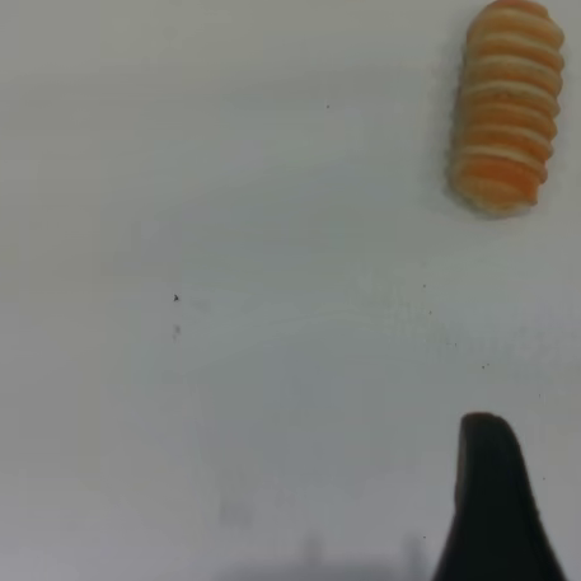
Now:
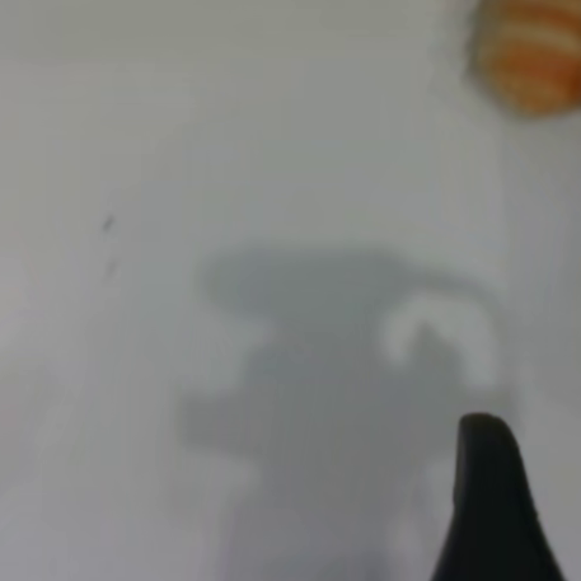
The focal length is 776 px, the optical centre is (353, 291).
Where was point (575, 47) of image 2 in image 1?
[521, 159]
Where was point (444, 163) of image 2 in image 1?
[433, 252]
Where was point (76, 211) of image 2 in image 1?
[148, 296]
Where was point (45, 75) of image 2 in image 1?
[131, 201]
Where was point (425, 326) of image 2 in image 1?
[425, 376]
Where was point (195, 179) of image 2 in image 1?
[240, 270]
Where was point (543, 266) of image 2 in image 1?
[517, 327]
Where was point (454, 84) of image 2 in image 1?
[437, 198]
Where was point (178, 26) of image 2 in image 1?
[231, 165]
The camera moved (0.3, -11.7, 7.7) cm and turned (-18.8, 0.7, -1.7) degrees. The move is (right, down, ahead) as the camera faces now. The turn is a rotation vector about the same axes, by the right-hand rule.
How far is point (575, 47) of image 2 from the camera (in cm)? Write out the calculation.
Same point in image 1: (521, 159)
Lens distortion: small
Corrected for the turn = (521, 159) rotated by (18.8, -0.7, 1.7) degrees = (539, -123)
Parallax in y = -123 - 47 = -170 px
Pixels from centre = -123 - 291 = -414 px
Depth = (focal length * move down - pixels from centre * move ahead) / parallax = (776 * (-11.7) - (-414) * 7.7) / (-170) = (-9079.2 - (-3187.8)) / (-170) = -5891.4 / (-170) = 34.7 cm
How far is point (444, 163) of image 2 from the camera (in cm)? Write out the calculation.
Same point in image 1: (433, 252)
Lens distortion: small
Corrected for the turn = (433, 252) rotated by (18.8, -0.7, 1.7) degrees = (434, -15)
Parallax in y = -15 - 163 = -178 px
Pixels from centre = -15 - 291 = -306 px
Depth = (focal length * move down - pixels from centre * move ahead) / parallax = (776 * (-11.7) - (-306) * 7.7) / (-178) = (-9079.2 - (-2356.2)) / (-178) = -6723 / (-178) = 37.8 cm
